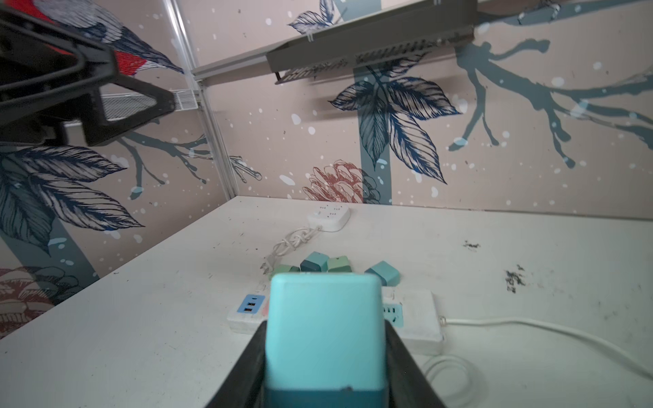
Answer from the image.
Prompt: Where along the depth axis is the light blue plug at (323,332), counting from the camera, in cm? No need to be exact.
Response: 8 cm.

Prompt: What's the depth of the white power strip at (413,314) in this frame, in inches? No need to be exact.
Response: 12 in.

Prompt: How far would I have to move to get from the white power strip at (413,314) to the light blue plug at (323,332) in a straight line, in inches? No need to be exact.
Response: 11 in.

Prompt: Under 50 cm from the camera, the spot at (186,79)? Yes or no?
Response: No.

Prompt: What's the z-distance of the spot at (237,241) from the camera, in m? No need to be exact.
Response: 0.60 m.

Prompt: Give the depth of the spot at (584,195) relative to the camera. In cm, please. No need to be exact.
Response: 49 cm.

